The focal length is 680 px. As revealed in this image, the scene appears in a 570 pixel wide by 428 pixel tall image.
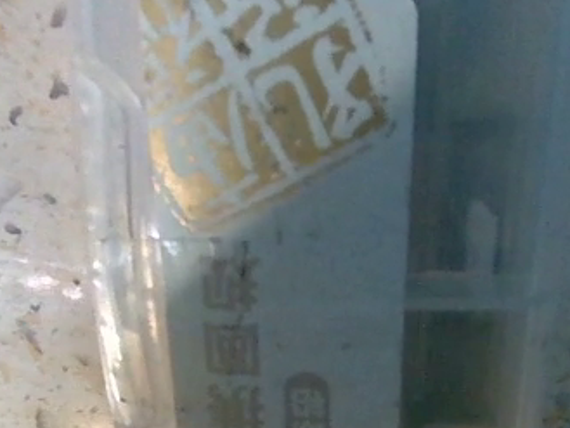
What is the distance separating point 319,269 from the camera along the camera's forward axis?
67 mm

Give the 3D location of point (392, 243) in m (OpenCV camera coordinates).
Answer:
(0.011, 0.003, 0.066)

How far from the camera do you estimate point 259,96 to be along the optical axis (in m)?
0.064

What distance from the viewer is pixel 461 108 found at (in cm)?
6.8

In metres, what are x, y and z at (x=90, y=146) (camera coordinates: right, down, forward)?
(-0.021, -0.007, 0.076)

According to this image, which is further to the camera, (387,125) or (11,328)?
(11,328)

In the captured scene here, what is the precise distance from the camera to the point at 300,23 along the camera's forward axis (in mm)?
63

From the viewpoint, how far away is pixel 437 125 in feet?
0.223

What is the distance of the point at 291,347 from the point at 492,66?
0.114 ft

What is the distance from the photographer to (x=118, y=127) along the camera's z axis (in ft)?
0.231

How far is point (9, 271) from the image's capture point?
0.274 ft

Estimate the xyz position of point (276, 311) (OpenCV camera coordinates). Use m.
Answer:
(-0.001, 0.010, 0.068)

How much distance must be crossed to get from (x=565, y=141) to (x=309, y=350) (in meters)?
0.035

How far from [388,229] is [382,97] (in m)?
0.013

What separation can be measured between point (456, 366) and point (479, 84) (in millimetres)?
30

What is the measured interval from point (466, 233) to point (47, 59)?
0.048 m

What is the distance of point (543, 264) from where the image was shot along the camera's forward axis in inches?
2.88

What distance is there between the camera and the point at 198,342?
0.071 meters

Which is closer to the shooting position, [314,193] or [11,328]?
[314,193]

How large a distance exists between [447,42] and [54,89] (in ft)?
0.139
